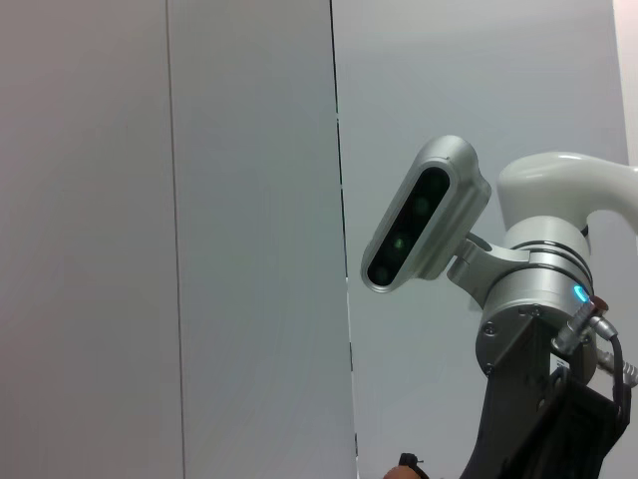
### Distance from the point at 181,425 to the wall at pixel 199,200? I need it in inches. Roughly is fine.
9 inches

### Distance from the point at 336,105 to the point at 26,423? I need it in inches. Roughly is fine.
26 inches

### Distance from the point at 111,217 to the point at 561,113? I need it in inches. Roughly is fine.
24 inches

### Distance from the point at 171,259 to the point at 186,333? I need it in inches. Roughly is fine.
3 inches

